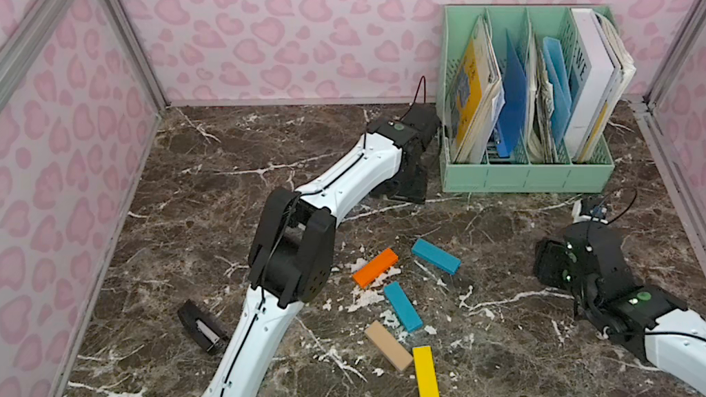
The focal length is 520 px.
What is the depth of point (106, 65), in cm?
106.4
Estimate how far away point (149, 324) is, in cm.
90.1
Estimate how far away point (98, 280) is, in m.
1.00
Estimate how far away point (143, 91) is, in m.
1.20
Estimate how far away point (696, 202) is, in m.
1.11
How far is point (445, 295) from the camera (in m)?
0.93
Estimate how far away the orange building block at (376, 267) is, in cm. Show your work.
Edge pixels: (356, 282), (395, 252)
True size ≈ 9.2 cm
Apparent size = √((395 − 356)² + (282 − 252)²) = 49 px
Depth = focal length × true size / apparent size = 520 × 9.2 / 49 = 97.6 cm
